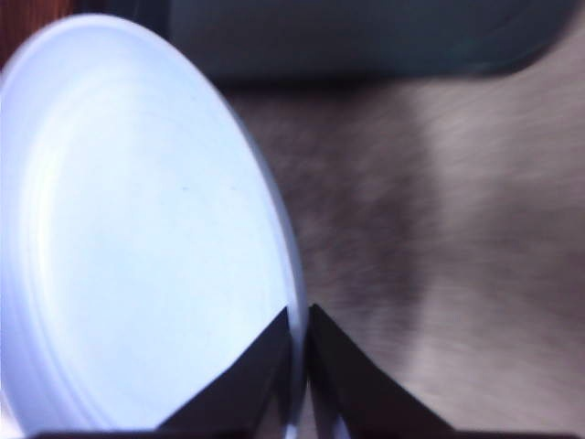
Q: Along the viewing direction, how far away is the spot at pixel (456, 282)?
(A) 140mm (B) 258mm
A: (A)
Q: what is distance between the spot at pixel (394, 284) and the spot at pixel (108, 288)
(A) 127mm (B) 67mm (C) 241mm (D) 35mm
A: (A)
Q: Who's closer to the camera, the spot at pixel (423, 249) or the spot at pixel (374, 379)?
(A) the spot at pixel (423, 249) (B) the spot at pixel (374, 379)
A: (B)
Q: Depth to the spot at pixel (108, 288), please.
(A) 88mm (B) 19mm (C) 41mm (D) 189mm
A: (D)
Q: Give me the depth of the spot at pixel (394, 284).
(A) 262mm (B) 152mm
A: (B)
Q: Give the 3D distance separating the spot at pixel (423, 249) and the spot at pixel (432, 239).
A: 5mm.
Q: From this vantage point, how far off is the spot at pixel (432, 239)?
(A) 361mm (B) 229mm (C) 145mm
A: (C)
